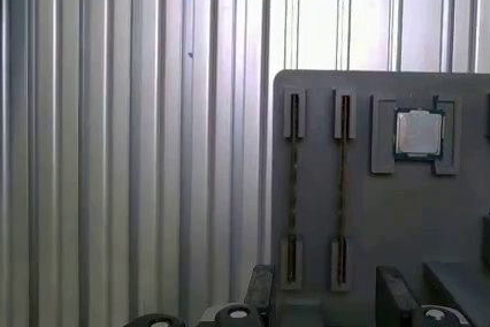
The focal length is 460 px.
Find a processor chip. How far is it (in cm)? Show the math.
Location: (416, 124)
Opposite edges: (418, 109), (418, 159)
Size in pixels = 159 - 109 = 50 px
Physical size ≈ 3.6 cm
Distance from the camera = focal length · physical size / size in pixels = 460 · 3.6 / 50 = 33.1 cm
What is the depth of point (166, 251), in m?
0.353
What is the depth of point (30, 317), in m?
0.357
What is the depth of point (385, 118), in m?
0.331
